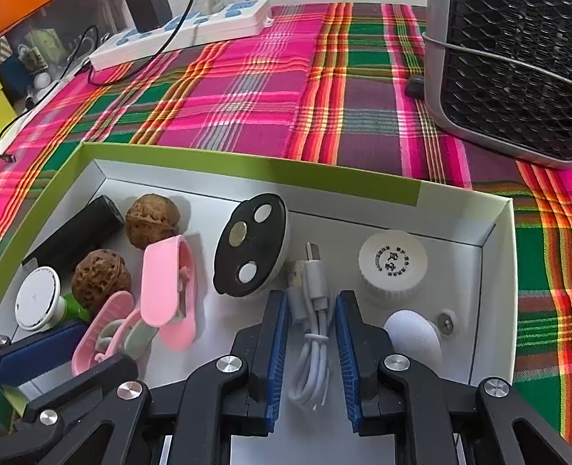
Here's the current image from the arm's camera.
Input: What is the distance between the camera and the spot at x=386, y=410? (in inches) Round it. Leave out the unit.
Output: 3
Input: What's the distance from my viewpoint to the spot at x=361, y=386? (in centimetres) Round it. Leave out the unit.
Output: 7
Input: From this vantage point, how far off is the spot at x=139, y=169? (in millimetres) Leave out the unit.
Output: 179
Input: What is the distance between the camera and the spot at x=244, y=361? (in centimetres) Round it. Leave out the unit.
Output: 8
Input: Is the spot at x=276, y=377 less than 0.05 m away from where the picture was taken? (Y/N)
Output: N
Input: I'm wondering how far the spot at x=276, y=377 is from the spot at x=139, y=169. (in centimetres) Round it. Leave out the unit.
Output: 15
